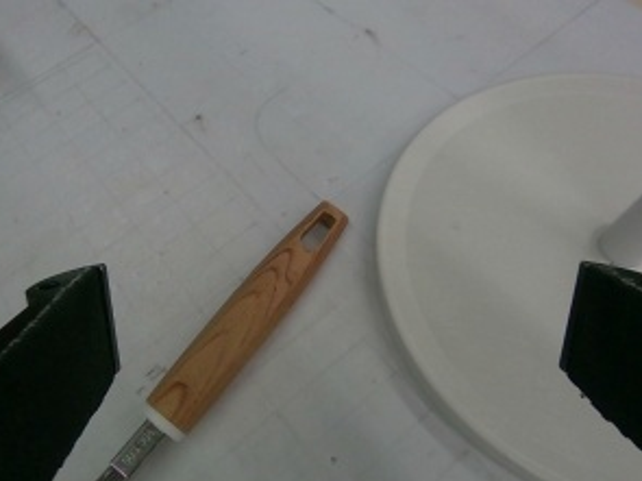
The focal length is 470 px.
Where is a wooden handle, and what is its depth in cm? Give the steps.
Pixel: (231, 338)
Edge pixels: (164, 419), (336, 208)
Size in the image = √((336 - 164)² + (419 - 208)²) = 272 px
True size ≈ 11.6 cm
Distance = focal length × true size / size in the image = 470 × 11.6 / 272 = 20.0 cm
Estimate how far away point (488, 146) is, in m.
0.23
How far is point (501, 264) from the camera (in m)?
0.20
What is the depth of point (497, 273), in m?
0.19
